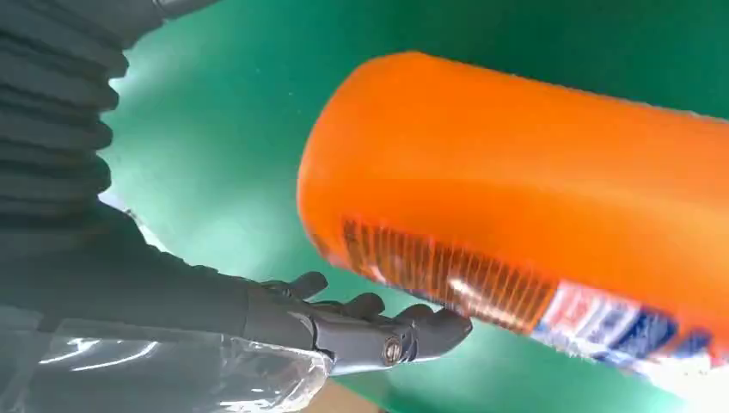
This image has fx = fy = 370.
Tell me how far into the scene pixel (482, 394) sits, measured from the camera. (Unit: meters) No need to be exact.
Approximately 0.39 m.

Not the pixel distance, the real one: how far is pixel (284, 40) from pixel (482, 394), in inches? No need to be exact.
approx 15 in

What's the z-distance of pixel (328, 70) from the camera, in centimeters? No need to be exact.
Close to 18 cm.

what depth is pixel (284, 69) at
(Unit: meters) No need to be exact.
The camera is 0.19 m from pixel (284, 69).

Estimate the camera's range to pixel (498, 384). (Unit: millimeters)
About 350 mm from the camera.

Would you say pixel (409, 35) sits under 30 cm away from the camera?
yes

